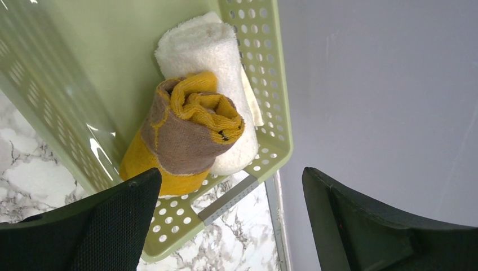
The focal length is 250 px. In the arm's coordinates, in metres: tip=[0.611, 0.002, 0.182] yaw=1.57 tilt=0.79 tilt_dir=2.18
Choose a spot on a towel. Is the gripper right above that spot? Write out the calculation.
Towel: pixel (193, 127)
Going straight down, the gripper lands at: (189, 141)
Offset right in the picture ≈ 0.003 m
Offset up in the picture ≈ 0.012 m
Picture right, in the arm's axes = (cos(yaw), sin(yaw)) = (cos(1.57), sin(1.57)) = (0.001, 1.000)
Picture up, in the arm's axes = (-sin(yaw), cos(yaw)) = (-1.000, 0.001)
Move = offset right × picture right + offset up × picture up = 0.003 × (0.001, 1.000) + 0.012 × (-1.000, 0.001) = (-0.012, 0.003) m
Goal = tip + move = (0.611, 0.002) + (-0.012, 0.003) = (0.599, 0.005) m
Length of the move = √((-0.012)² + 0.003²) = 0.012 m
Lined up (within 0.02 m)? 0.012 < 0.02, so yes
